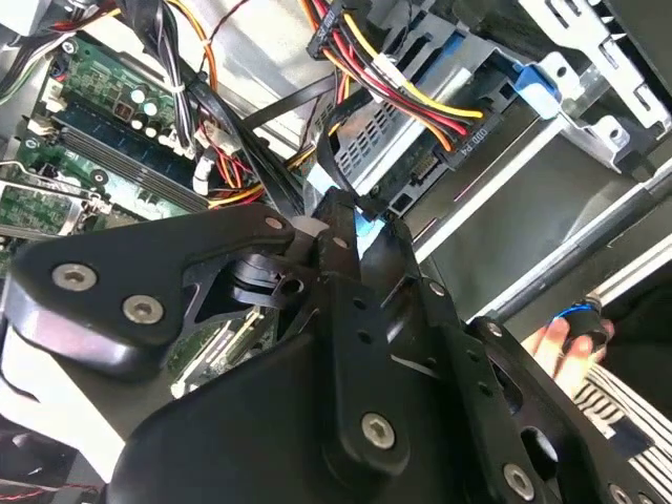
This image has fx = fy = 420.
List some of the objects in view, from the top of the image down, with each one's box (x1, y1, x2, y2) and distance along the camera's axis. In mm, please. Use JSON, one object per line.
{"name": "black cable bundle", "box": [117, 0, 195, 148], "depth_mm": 180}
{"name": "multicolored wire bundle", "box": [299, 0, 483, 151], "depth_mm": 148}
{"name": "green circuit board", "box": [62, 39, 175, 128], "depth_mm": 255}
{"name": "black cable bundle", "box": [183, 65, 303, 217], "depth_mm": 238}
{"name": "green circuit board", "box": [0, 165, 71, 234], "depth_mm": 299}

